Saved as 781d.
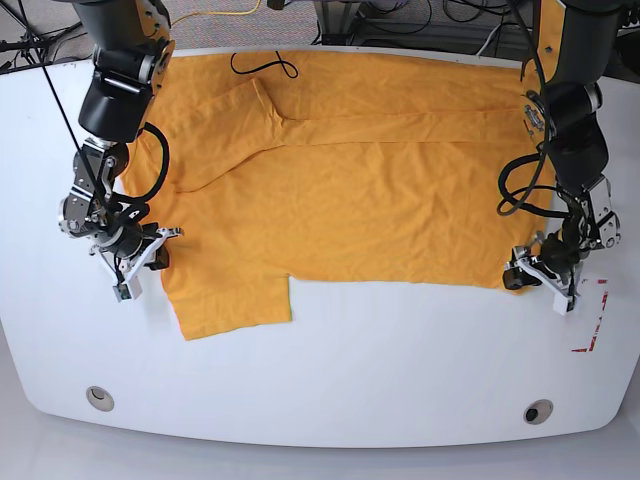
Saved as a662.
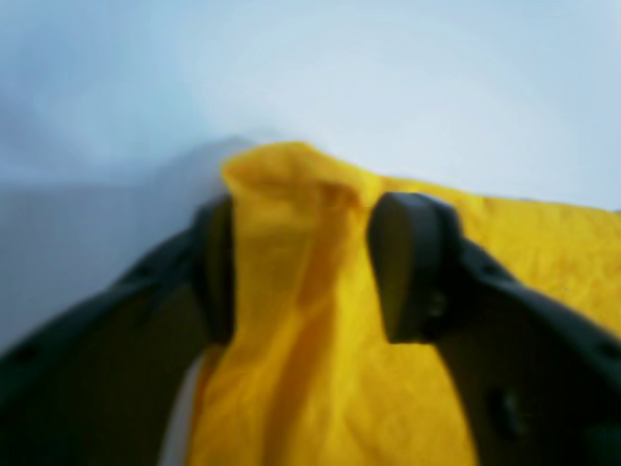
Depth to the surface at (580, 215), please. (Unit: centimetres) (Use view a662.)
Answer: 15.0
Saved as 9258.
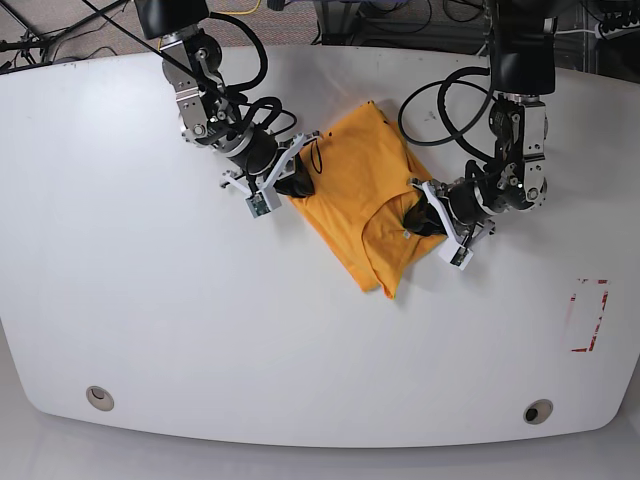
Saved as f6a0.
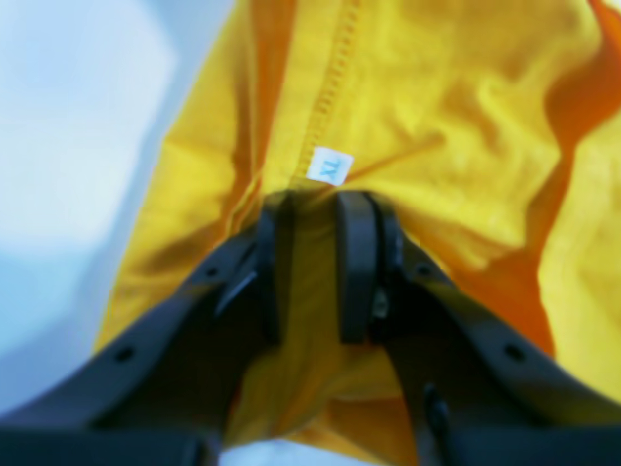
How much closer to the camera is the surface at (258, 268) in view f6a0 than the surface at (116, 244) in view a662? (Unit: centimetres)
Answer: 2.7
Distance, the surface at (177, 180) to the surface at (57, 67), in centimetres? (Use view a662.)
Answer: 5.0
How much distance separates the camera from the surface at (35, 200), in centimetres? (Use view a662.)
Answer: 10.7
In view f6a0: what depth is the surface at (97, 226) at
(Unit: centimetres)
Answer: 10.1
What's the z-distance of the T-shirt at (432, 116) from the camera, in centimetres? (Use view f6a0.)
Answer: 11.8
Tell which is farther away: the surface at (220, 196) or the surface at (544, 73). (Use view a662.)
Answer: surface at (544, 73)
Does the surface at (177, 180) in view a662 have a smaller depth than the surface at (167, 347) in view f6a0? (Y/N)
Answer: N
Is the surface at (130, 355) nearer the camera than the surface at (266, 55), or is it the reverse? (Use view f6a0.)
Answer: surface at (130, 355)
